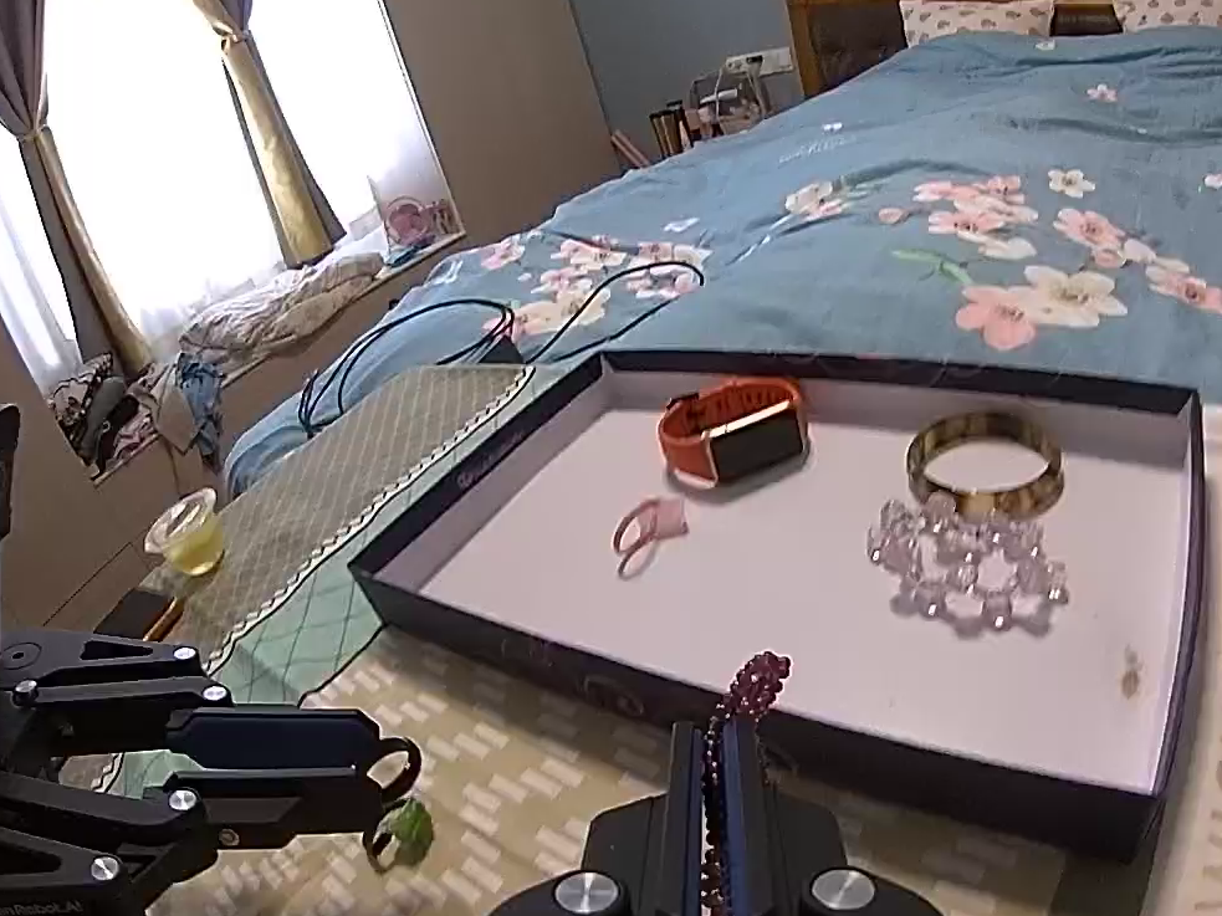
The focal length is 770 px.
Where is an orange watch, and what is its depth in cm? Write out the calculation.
Position in the image: (737, 429)
Edge pixels: (664, 455), (801, 406)
Apparent span = √((801 - 664)² + (455 - 406)²) = 145 px
Real span ≈ 6.2 cm
Depth = focal length × real span / apparent span = 770 × 6.2 / 145 = 32.9 cm
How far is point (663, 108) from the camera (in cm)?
253.1
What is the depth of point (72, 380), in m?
1.486
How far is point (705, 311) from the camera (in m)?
0.622
